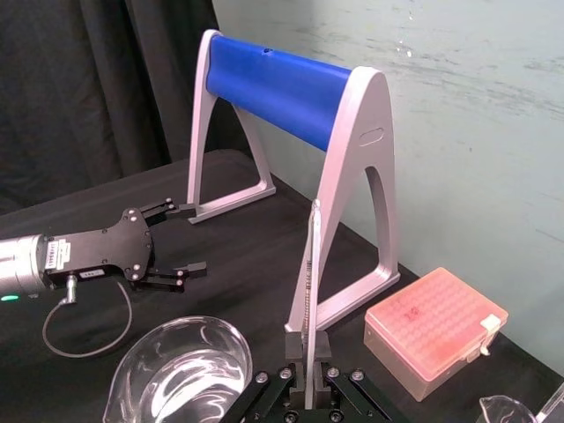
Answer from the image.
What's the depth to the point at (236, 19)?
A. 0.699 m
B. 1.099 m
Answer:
B.
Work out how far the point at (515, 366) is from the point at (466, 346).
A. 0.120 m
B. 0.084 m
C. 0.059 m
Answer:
B.
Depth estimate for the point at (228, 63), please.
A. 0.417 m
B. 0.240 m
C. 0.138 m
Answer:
A.
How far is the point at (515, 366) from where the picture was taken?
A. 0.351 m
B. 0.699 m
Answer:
A.
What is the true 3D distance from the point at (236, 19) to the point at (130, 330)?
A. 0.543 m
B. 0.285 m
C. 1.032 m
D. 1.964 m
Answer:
C.
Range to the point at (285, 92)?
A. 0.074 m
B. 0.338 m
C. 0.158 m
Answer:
B.
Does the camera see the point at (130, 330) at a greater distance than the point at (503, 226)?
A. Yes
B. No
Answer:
B.
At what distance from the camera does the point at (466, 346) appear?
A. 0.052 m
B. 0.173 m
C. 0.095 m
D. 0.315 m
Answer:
D.
